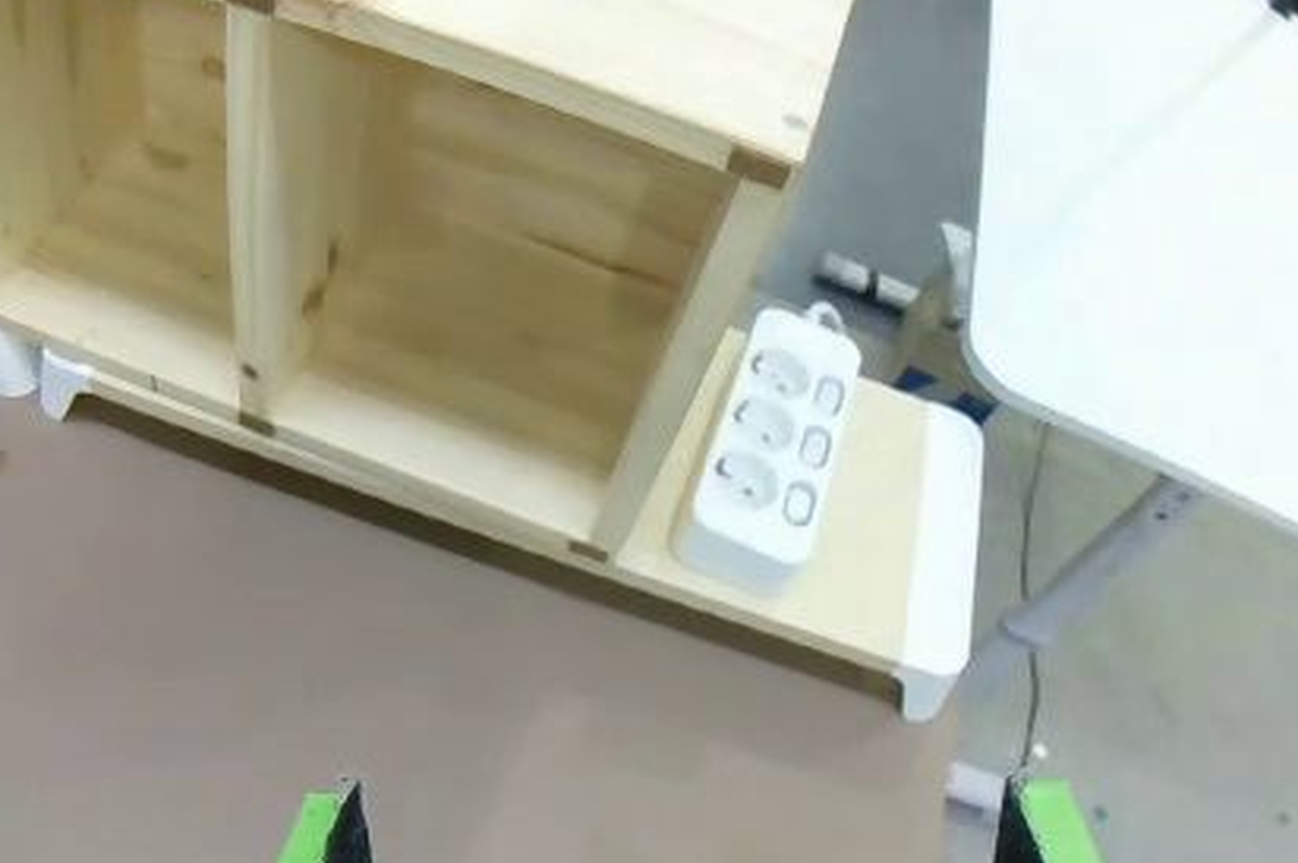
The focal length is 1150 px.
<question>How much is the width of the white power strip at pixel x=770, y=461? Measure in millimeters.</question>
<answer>71 millimeters wide.</answer>
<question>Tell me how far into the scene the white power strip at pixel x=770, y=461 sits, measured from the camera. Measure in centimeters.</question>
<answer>Close to 63.3 centimeters.</answer>
